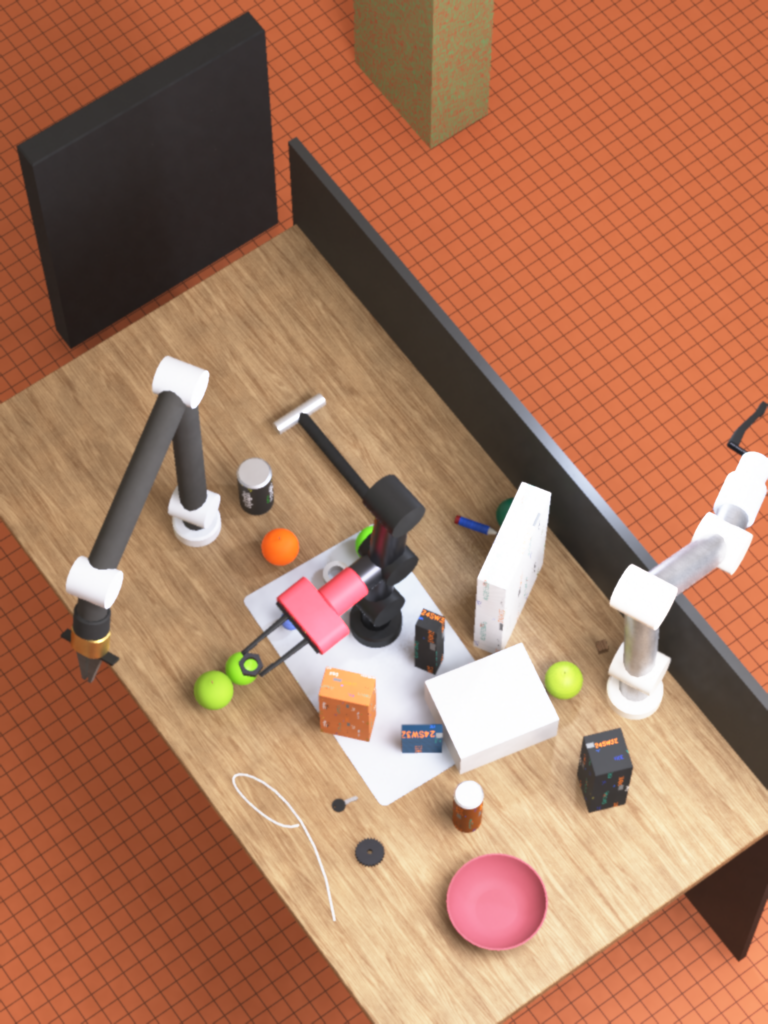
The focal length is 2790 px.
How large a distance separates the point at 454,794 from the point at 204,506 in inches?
28.92

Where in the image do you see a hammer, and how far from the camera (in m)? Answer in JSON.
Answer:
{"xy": [320, 439], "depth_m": 5.370}

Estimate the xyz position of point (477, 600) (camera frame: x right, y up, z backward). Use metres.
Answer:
(0.168, -0.159, -5.018)

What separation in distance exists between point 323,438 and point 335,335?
0.805 feet

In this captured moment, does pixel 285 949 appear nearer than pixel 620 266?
Yes

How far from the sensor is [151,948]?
584.3 centimetres

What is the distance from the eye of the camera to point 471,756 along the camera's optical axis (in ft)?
16.500

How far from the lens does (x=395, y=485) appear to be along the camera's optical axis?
15.799 feet

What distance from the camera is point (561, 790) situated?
199.86 inches

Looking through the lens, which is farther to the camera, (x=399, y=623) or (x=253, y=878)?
(x=253, y=878)

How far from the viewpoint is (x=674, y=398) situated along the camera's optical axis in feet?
21.067

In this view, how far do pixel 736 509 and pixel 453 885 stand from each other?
83.5cm

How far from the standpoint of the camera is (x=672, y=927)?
5860 millimetres

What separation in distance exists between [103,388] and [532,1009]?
157.2 cm

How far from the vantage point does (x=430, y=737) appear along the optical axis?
503.9 centimetres

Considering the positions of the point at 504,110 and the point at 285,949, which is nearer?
the point at 285,949

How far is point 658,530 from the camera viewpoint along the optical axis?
627.2 cm

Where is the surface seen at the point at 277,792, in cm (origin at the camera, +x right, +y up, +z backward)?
(-19.4, -51.1, -507.3)
